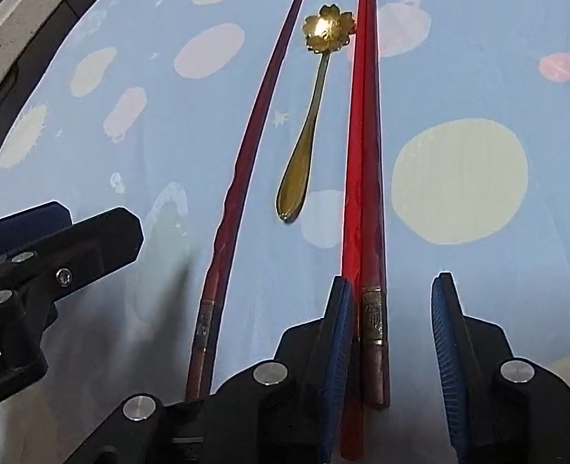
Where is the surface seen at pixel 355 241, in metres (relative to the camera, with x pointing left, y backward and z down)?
(-0.025, -0.153, 0.003)

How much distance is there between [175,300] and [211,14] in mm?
195

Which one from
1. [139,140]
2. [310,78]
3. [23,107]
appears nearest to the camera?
[310,78]

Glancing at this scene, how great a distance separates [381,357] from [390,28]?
0.158 meters

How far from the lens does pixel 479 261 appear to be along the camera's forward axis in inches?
5.30

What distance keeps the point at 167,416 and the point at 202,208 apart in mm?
122

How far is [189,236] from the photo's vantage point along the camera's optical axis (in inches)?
7.42

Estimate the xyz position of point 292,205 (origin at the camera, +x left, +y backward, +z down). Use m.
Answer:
(-0.003, -0.171, -0.010)

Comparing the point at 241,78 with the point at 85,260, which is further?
the point at 241,78

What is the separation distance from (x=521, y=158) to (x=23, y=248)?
17.1cm

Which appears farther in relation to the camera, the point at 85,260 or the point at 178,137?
the point at 178,137

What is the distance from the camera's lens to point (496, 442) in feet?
0.206

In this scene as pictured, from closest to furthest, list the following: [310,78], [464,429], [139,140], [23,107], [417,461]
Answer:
[464,429], [417,461], [310,78], [139,140], [23,107]

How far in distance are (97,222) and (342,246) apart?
8.6 cm

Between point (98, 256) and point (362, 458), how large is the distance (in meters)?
0.103

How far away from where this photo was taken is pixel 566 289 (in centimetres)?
11.8

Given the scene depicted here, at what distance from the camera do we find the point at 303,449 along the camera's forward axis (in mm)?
71

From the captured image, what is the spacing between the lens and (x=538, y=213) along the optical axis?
0.132m

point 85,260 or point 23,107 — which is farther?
point 23,107

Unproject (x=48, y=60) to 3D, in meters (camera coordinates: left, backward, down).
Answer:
(0.275, -0.406, -0.173)

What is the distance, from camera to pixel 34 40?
0.381 m

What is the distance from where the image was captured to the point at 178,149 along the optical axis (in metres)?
0.216

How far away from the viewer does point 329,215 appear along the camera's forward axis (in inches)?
6.48
